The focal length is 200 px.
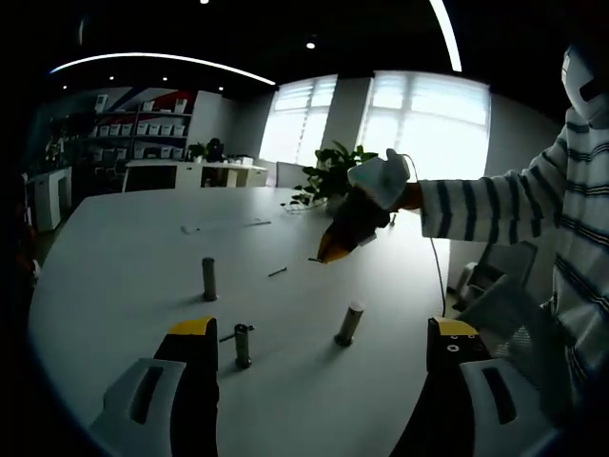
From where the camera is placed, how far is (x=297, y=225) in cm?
69.7

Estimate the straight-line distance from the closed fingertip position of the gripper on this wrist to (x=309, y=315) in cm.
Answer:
19.0

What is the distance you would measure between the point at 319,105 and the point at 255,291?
143.15 inches

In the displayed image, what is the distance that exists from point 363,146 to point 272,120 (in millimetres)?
2402

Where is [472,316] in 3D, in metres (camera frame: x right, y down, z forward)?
(0.261, 0.142, 0.249)

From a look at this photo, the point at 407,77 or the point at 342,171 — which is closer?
the point at 342,171

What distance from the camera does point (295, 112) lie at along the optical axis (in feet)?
11.256

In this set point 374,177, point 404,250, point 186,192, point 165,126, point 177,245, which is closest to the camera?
point 374,177

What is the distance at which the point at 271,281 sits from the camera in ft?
1.167

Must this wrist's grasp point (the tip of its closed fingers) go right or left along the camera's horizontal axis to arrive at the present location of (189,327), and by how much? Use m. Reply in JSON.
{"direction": "left", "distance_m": 0.071}

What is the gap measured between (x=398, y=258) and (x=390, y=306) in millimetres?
286

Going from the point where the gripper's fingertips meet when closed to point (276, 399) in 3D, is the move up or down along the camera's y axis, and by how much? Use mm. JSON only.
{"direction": "down", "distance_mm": 111}

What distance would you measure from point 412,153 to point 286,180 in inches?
64.22

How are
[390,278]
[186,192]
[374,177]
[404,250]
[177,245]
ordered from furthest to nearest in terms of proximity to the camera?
[186,192] → [404,250] → [390,278] → [177,245] → [374,177]

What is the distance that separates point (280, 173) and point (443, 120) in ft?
6.881

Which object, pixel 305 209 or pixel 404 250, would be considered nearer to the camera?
pixel 404 250

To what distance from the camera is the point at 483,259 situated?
1.081m

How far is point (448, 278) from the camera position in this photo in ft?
6.746

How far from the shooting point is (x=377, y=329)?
11.30 inches

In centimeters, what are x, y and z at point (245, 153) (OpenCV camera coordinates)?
(-178.6, -194.5, 444.3)

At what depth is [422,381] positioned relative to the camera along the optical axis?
0.622 ft

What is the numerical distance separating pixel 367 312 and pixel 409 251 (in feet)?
1.484

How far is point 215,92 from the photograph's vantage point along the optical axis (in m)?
3.840

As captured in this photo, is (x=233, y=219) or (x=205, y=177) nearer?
(x=233, y=219)

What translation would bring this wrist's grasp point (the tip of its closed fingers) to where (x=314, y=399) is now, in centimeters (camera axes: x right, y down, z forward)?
(-0.8, 11.6, 4.5)

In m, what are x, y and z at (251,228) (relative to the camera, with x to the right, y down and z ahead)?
(-0.198, -0.013, 0.570)

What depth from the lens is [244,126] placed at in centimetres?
443.4
